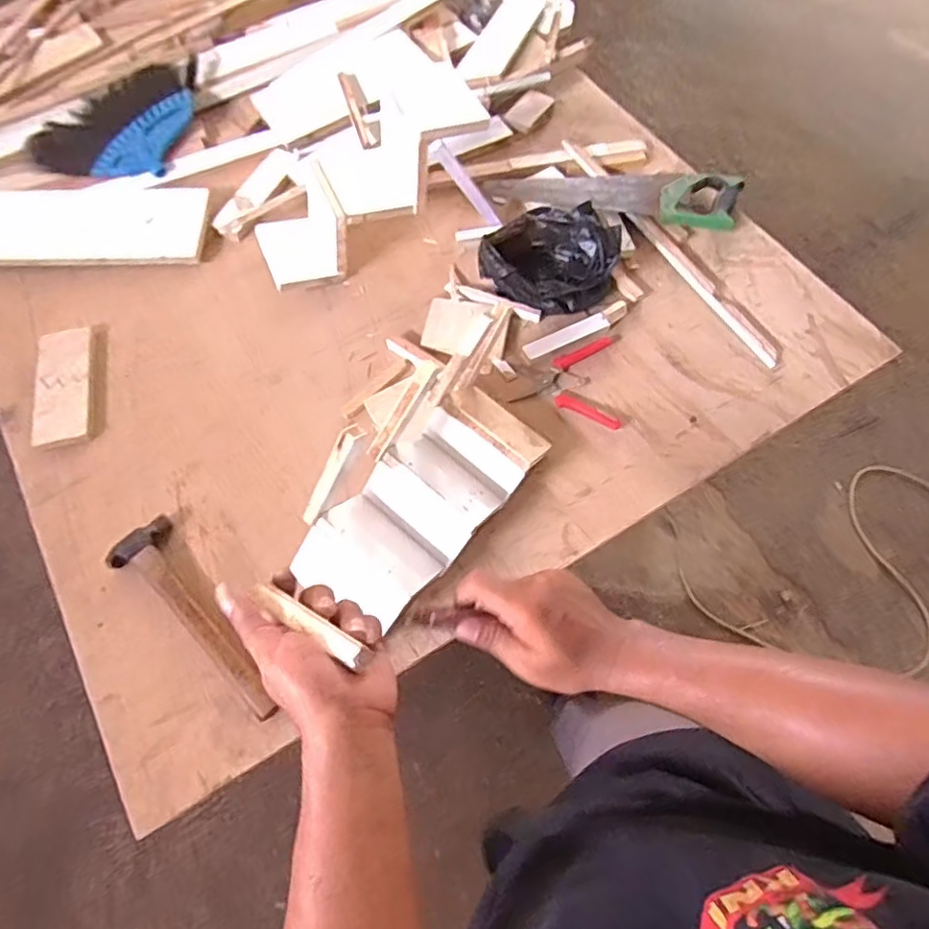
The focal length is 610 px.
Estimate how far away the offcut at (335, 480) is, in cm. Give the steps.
Endpoints: (359, 428), (305, 523)
Actual span ~ 12.7 cm
Span in pixels = sqrt((359 - 305)**2 + (523 - 428)**2) = 109 px
Depth = focal length * actual span / span in pixels = 610 * 12.7 / 109 = 71.1 cm
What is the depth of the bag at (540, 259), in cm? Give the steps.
Endpoints: (478, 259), (620, 259)
Actual span ~ 22.3 cm
Span in pixels = 620 - 478 = 142 px
Depth = focal length * actual span / span in pixels = 610 * 22.3 / 142 = 95.8 cm
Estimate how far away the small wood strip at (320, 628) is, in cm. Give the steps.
Endpoints: (255, 588), (366, 664)
Actual span ~ 9.5 cm
Span in pixels = sqrt((366 - 255)**2 + (664 - 588)**2) = 135 px
Depth = focal length * actual span / span in pixels = 610 * 9.5 / 135 = 42.9 cm
